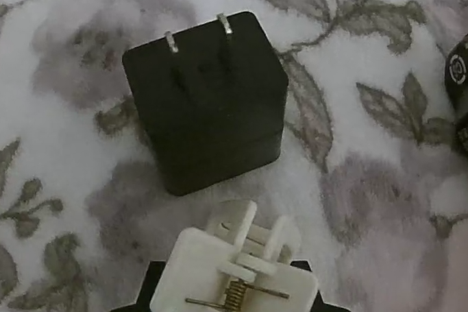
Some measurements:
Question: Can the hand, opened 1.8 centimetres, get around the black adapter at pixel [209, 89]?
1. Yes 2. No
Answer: 2

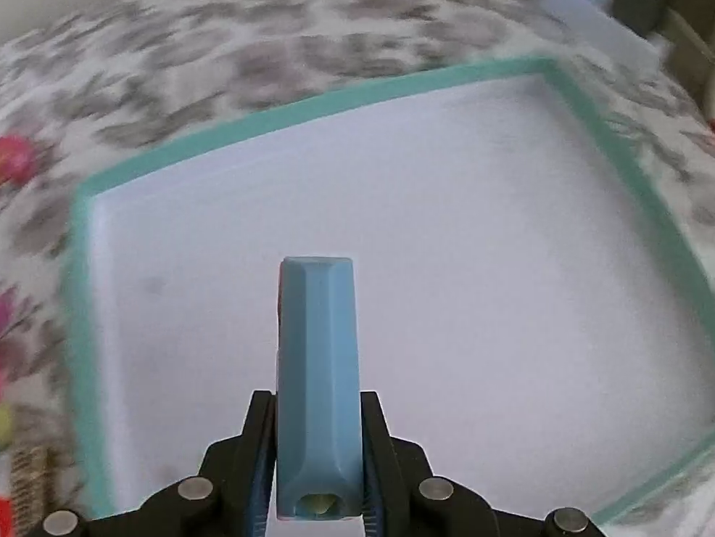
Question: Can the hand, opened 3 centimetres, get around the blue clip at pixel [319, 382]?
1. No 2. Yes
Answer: 2

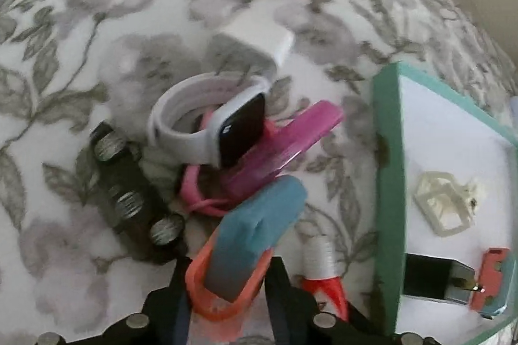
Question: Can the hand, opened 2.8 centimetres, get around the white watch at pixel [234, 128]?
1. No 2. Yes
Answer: 1

